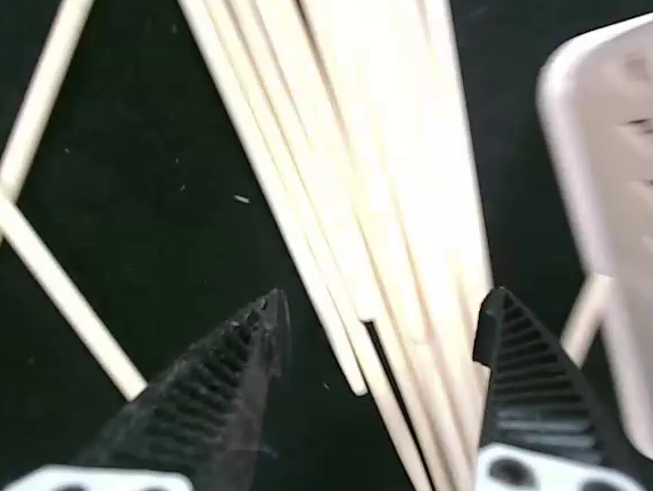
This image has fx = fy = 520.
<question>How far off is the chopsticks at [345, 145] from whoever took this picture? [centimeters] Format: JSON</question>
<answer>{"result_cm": 14.7}</answer>
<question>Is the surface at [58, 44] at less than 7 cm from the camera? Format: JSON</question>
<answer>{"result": false}</answer>
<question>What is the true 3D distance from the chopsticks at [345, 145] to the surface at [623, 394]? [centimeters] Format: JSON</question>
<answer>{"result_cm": 12.1}</answer>
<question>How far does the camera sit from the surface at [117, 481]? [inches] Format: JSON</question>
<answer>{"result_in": 3.0}</answer>
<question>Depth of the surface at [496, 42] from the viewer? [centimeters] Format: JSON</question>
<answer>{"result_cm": 14.9}</answer>
